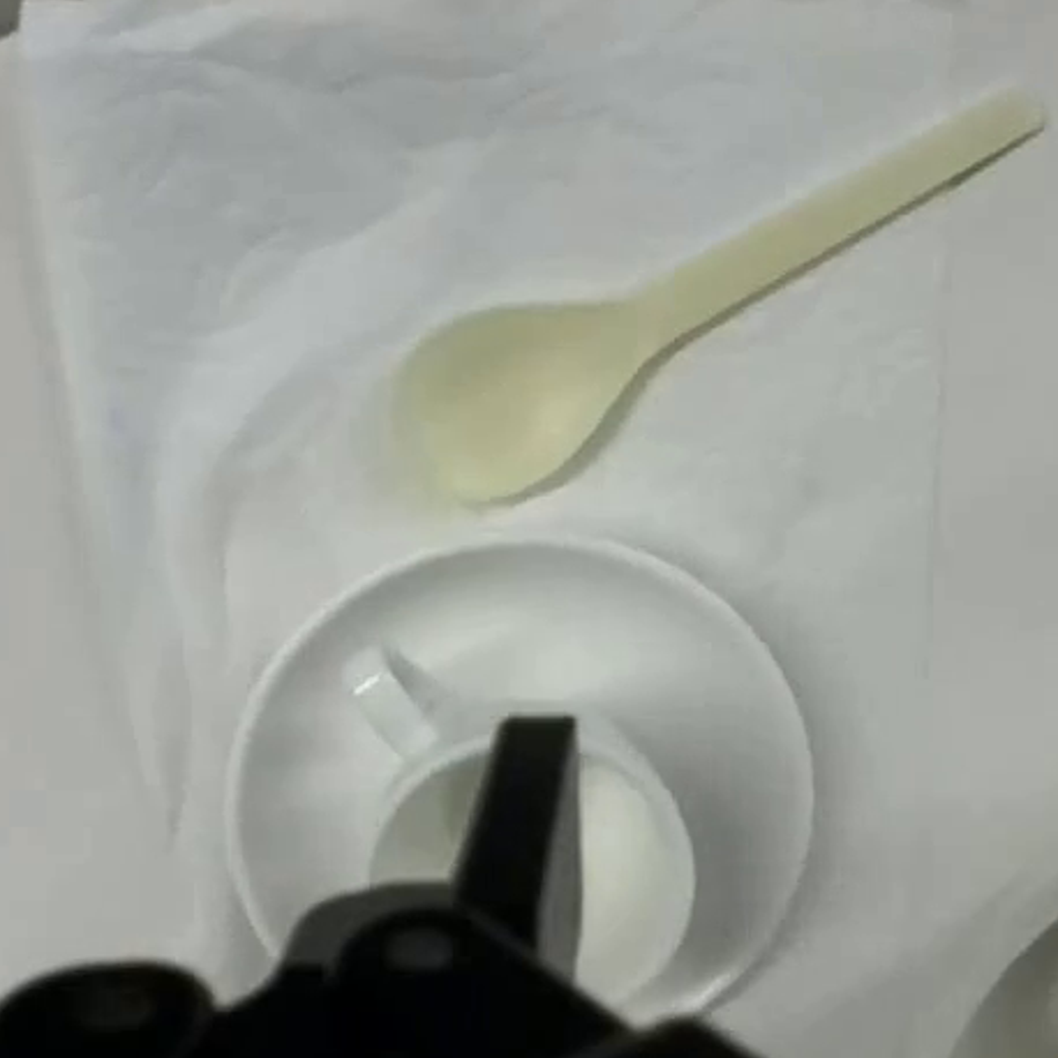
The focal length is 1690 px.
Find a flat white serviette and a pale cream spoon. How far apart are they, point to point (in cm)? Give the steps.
Flat white serviette: pixel (273, 160), depth ≈ 32.7 cm
Pale cream spoon: pixel (645, 324), depth ≈ 34.6 cm
Gap across the image ≈ 7.7 cm
Depth gap = 34.6 - 32.7 = 1.9 cm
Straight-line distance = √(gap across the image² + depth gap²) = √(7.7² + 1.9²) = 7.9 cm
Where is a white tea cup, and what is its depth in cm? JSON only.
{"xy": [634, 885], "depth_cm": 36.6}
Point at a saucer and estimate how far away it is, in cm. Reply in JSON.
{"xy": [735, 689], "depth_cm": 36.8}
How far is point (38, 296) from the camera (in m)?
0.332
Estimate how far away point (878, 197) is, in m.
0.345
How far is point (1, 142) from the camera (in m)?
0.323
